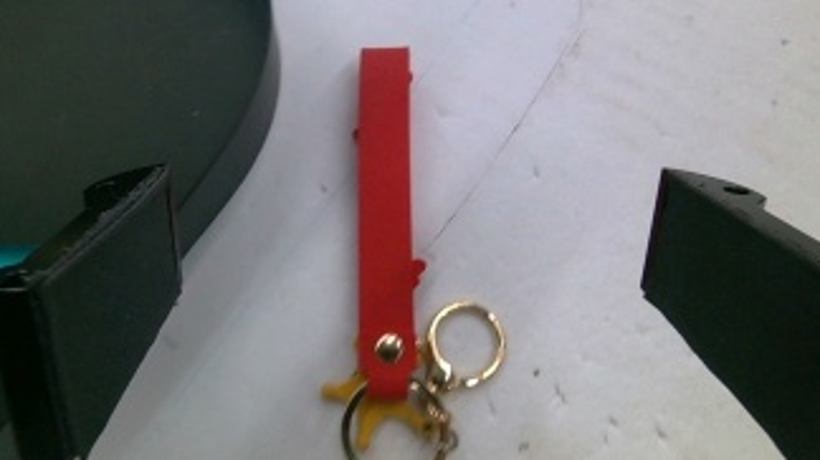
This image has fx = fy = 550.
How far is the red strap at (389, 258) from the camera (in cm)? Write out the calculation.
Actual size ≈ 10.7 cm
Opposite edges: (389, 49), (389, 398)
Apparent size = 398 - 49 = 349 px
Distance = focal length · actual size / apparent size = 550 · 10.7 / 349 = 16.9 cm
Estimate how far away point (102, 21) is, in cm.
19.5
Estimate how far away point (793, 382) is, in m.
0.067
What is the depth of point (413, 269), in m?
0.164
